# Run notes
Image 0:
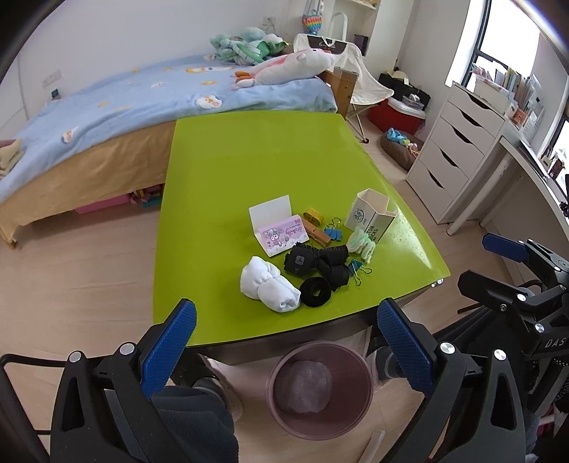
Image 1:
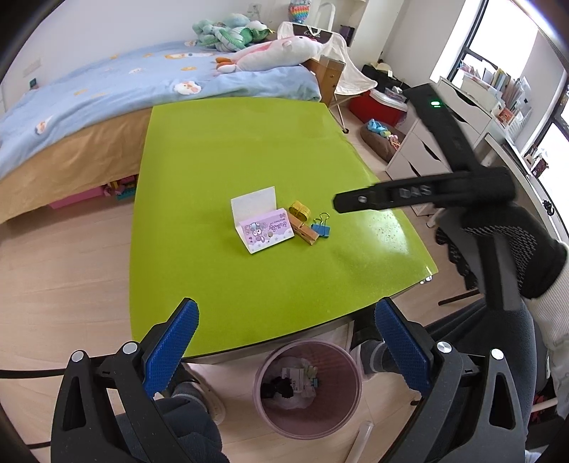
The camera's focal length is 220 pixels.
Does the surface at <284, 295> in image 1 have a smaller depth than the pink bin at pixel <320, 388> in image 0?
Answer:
Yep
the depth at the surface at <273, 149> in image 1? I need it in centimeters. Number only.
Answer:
39.2
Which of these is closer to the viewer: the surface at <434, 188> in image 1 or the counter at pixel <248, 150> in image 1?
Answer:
surface at <434, 188> in image 1
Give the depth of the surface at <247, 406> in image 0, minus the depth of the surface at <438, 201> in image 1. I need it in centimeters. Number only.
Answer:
33.1
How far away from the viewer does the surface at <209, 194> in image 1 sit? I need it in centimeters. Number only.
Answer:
30.0
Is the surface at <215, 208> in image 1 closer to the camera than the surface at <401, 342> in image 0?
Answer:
Nope
